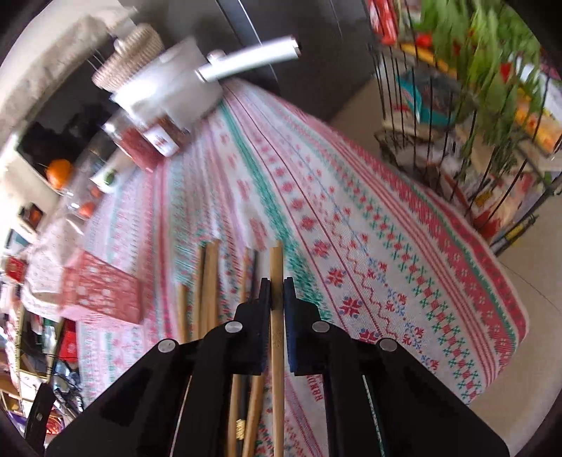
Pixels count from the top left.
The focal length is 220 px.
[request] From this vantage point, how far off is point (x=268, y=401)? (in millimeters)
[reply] 131 mm
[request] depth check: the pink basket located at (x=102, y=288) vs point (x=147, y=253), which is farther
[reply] point (x=147, y=253)
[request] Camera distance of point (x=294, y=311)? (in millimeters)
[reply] 90 mm
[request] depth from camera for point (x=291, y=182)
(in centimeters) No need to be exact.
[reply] 23 cm
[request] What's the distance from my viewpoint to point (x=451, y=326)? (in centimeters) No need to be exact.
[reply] 11 cm
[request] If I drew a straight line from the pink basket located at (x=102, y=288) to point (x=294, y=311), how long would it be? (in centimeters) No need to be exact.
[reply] 23 cm
